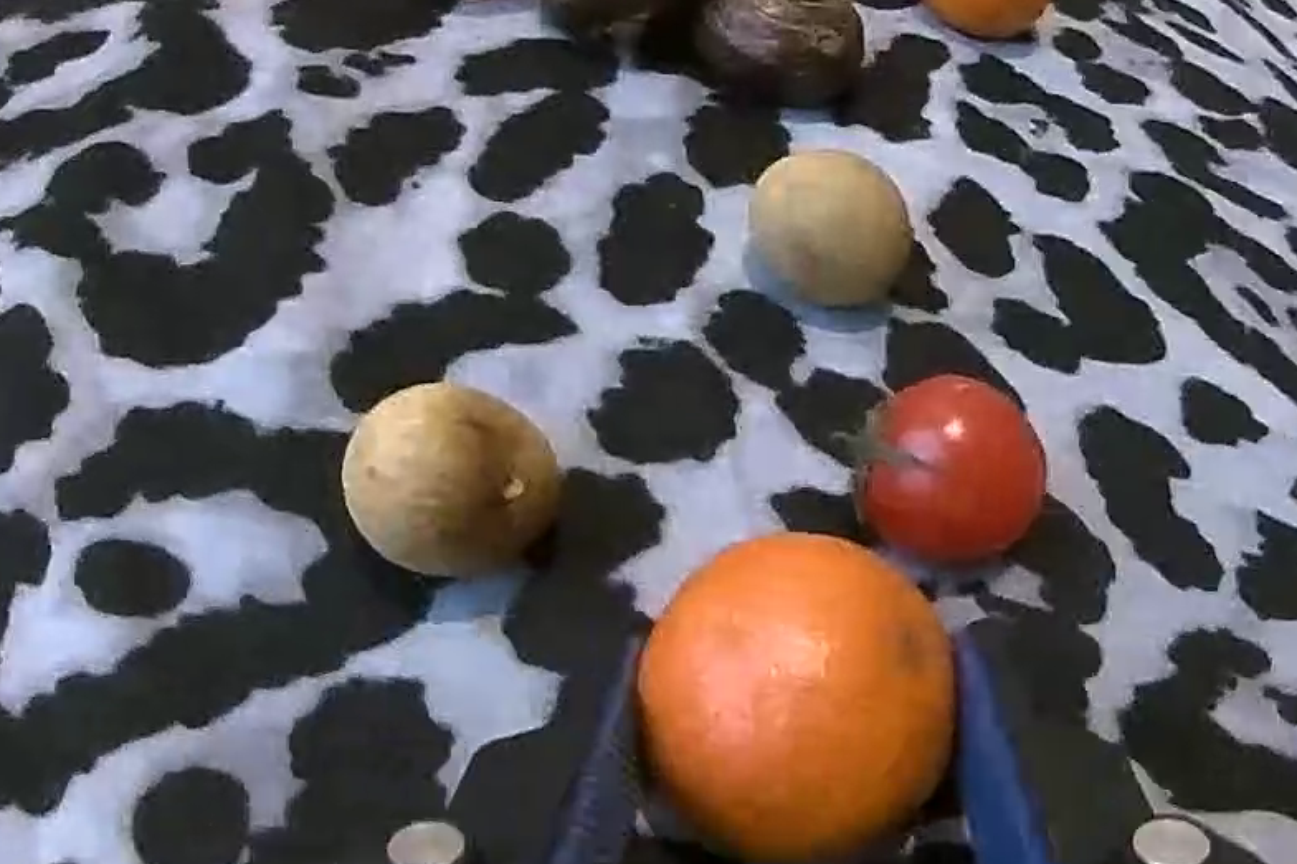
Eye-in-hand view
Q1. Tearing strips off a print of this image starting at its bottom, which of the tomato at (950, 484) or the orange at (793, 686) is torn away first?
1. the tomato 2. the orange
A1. 2.

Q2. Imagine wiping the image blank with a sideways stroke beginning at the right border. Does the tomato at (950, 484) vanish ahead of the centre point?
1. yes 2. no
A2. 1.

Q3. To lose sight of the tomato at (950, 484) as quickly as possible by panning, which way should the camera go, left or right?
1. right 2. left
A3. 2.

